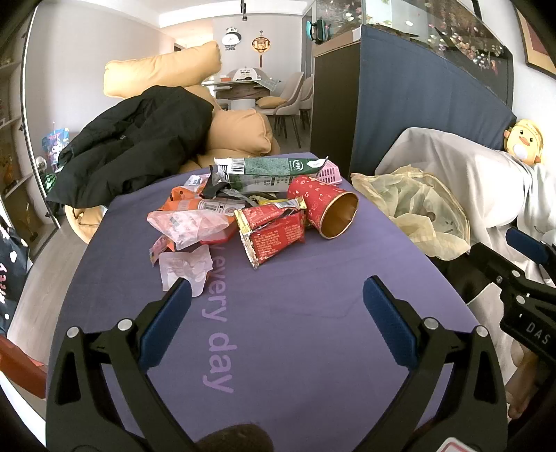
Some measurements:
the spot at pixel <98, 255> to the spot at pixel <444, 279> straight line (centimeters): 52.3
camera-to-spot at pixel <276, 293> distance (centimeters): 21.8
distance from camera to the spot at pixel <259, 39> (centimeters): 300.0
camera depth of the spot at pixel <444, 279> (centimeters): 20.3
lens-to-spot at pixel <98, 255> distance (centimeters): 26.7
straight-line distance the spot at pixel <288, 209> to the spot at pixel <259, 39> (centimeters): 447.3
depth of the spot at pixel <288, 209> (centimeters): 24.0
